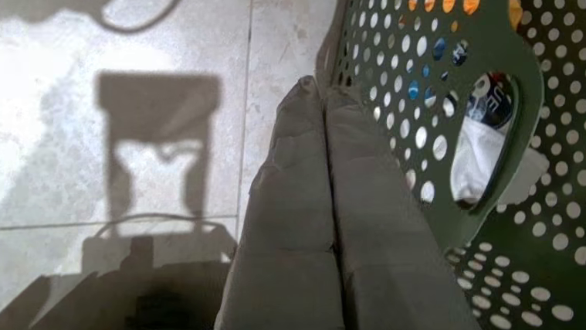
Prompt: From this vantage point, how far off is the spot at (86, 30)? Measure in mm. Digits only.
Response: 573

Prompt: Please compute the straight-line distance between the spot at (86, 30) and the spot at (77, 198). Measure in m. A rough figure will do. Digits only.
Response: 0.21

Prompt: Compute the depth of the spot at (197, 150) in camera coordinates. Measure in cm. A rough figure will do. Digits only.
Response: 67

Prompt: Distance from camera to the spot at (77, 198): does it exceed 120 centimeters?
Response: No.

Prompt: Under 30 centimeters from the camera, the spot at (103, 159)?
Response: No.

